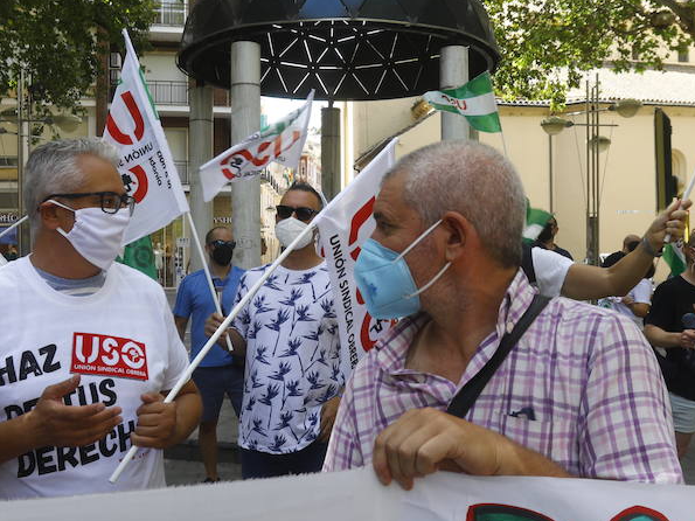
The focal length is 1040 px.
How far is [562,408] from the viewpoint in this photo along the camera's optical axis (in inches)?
74.1

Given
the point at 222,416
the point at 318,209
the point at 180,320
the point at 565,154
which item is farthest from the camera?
the point at 565,154

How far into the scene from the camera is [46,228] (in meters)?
2.92

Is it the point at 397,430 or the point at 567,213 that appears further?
the point at 567,213

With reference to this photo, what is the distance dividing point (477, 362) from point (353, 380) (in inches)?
13.0

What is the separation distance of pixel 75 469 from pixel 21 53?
57.3 feet

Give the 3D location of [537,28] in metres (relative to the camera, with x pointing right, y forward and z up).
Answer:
(3.49, 18.95, 4.25)

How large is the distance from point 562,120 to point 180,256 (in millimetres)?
14680

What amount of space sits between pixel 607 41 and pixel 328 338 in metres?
16.6

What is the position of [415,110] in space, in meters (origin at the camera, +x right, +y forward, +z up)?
(2.72, 41.59, 6.01)

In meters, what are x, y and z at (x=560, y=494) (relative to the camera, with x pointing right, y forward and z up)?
(0.37, 1.79, -0.40)

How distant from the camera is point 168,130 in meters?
43.0

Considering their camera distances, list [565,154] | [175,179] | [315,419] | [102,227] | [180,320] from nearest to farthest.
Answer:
[102,227] → [175,179] → [315,419] → [180,320] → [565,154]

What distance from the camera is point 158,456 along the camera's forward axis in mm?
2940

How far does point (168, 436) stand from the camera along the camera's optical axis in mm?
2769

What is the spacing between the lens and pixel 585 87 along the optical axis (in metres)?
35.0

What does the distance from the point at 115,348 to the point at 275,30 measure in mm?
8640

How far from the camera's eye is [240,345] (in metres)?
6.07

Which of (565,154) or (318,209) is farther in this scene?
(565,154)

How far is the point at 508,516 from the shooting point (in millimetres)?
1795

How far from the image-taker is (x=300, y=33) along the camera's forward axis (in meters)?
11.0

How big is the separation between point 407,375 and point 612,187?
42.9 metres

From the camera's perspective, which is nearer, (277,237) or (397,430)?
(397,430)
